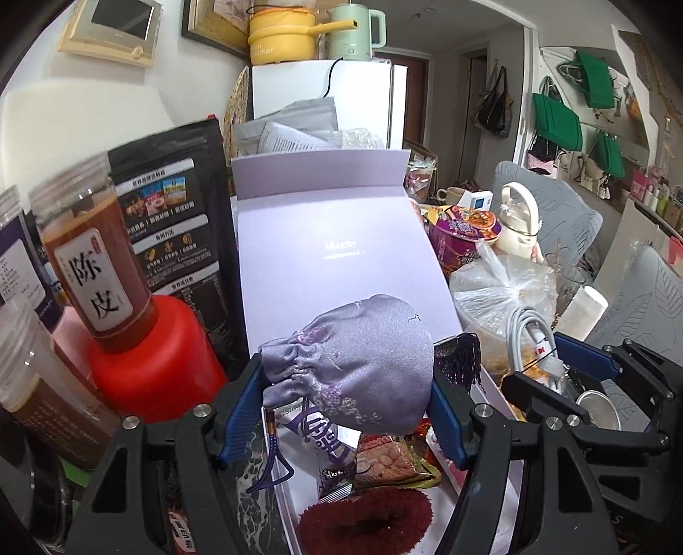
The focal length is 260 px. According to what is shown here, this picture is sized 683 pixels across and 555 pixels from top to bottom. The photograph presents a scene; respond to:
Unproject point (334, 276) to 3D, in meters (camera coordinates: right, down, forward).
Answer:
(-0.006, -0.013, 0.266)

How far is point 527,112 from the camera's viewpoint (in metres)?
1.106

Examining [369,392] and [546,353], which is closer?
[369,392]

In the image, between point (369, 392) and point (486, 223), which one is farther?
point (486, 223)

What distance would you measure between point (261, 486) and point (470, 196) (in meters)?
0.644

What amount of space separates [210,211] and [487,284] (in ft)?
0.989

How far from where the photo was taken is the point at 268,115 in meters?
0.379

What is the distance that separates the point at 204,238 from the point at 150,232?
2.09 inches

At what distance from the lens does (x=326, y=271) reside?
0.875 feet

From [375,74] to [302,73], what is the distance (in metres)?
0.229

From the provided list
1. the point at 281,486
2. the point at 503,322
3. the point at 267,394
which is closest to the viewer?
the point at 267,394

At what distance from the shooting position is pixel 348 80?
633mm

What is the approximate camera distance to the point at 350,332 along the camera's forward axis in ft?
0.312

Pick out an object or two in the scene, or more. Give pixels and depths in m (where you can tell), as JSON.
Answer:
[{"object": "purple cord", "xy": [273, 461]}, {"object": "dark tassel", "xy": [461, 358], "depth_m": 0.132}, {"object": "open box", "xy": [341, 238], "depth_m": 0.285}, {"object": "lilac pouch", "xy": [354, 363], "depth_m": 0.086}]

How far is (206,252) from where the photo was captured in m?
0.220

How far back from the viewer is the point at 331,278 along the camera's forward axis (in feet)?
0.868

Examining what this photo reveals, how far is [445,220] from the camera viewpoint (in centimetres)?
40.8

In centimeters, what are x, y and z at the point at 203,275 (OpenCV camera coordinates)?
(-13.0, -1.3, 22.5)
